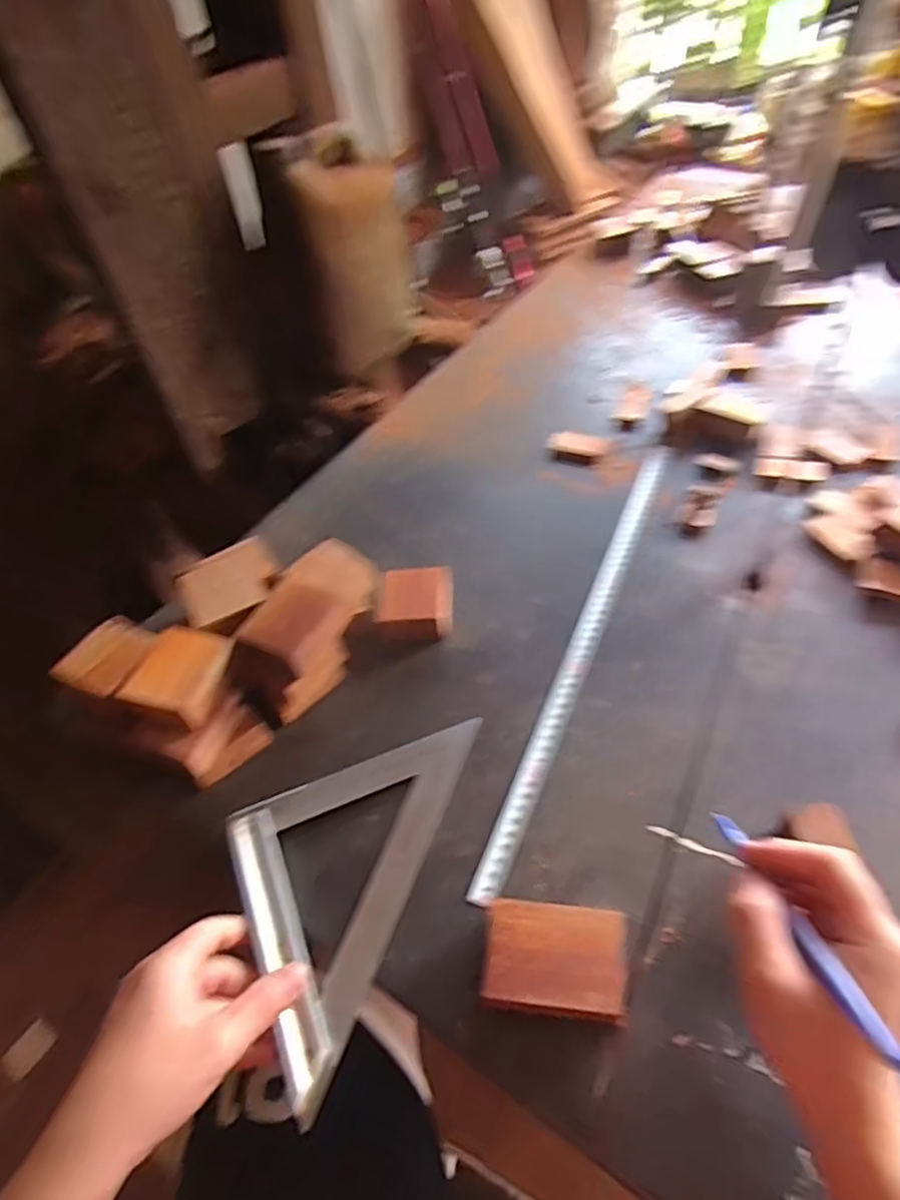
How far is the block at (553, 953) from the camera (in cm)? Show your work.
Opposite edges: (484, 955), (627, 971)
Actual size ≈ 8.6 cm
Size in the image = √((627 − 484)² + (971 − 955)²) = 144 px
Focal length ≈ 680 px
Depth = focal length × actual size / size in the image = 680 × 8.6 / 144 = 40.6 cm
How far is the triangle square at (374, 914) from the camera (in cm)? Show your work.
Opposite edges: (475, 719), (301, 1132)
Actual size ≈ 30.6 cm
Size in the image = √((475 − 301)² + (1132 − 719)²) = 448 px
Depth = focal length × actual size / size in the image = 680 × 30.6 / 448 = 46.4 cm
